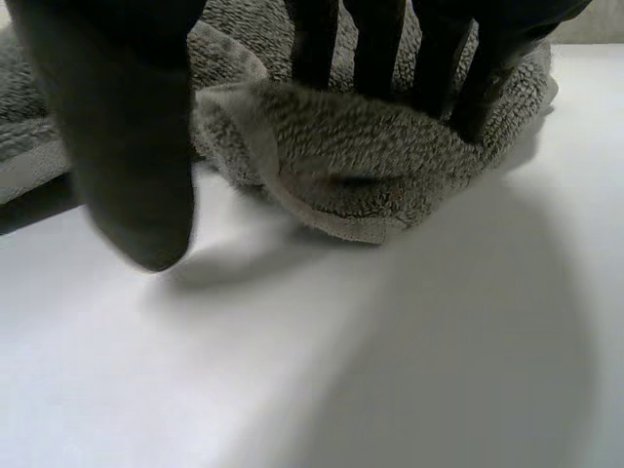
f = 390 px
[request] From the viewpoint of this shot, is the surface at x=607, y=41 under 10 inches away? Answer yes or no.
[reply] No
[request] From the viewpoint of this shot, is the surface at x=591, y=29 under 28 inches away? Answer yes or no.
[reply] Yes
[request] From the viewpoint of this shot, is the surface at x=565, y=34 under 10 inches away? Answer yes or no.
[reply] No
